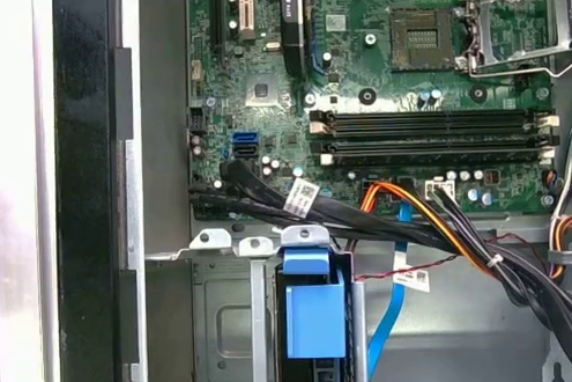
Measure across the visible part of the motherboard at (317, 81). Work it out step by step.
Actual size ≈ 24.6 cm
Edges: (188, 81), (550, 81)
Size in pixels = 550 - 188 = 362 px
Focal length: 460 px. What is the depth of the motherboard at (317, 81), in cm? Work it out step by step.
Distance from the camera = focal length × actual size / size in pixels = 460 × 24.6 / 362 = 31.3 cm
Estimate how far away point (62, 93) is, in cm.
15.2
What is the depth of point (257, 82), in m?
0.313
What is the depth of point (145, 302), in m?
0.160
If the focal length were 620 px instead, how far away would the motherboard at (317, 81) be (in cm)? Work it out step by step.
Distance from the camera = focal length × actual size / size in pixels = 620 × 24.6 / 362 = 42.1 cm
